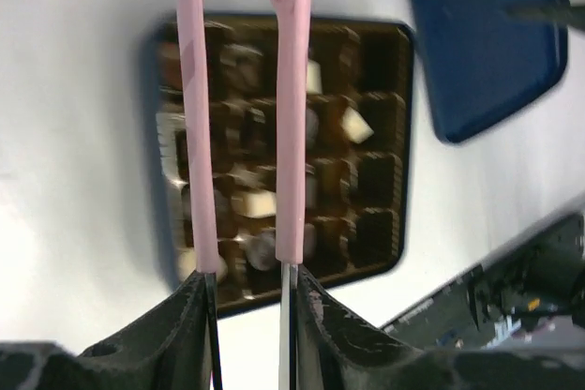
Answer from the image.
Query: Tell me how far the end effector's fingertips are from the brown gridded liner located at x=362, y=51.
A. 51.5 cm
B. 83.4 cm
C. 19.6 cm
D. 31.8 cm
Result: C
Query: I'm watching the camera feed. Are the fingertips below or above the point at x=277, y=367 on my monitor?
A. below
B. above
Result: B
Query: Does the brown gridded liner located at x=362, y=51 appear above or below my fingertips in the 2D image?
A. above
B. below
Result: A
